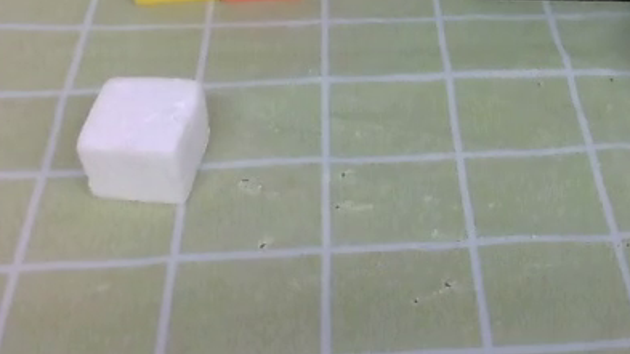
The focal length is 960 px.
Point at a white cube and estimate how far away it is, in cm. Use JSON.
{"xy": [145, 136], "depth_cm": 33.4}
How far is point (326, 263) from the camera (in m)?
0.32
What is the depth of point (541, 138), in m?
0.37
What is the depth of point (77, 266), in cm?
32.0
